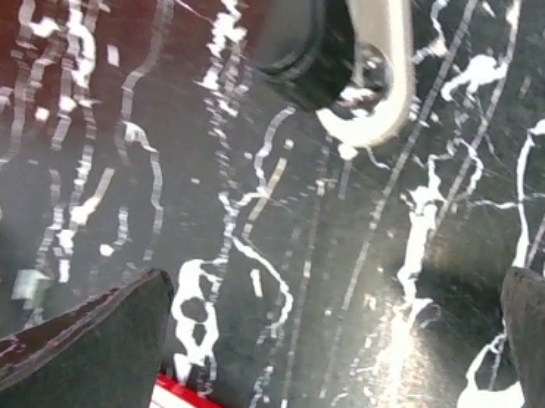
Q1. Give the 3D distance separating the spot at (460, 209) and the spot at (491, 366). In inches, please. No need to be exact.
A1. Estimated: 2 in.

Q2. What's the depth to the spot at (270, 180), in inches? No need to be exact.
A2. Looks like 9 in.

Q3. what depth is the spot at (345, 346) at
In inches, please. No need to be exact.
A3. Depth: 8 in.

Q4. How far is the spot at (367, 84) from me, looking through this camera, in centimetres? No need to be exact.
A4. The spot at (367, 84) sits about 20 cm away.

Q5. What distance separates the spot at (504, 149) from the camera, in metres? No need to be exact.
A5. Its depth is about 0.18 m.

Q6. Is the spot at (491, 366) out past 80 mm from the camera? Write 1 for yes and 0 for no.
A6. 1

